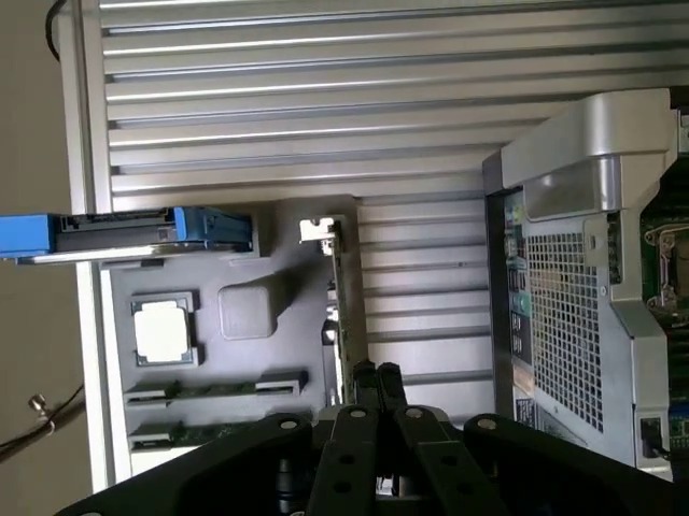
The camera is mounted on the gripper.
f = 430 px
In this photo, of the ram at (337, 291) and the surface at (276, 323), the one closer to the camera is the surface at (276, 323).
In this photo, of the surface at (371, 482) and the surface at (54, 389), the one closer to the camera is the surface at (371, 482).
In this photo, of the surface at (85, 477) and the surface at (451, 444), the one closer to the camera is the surface at (451, 444).
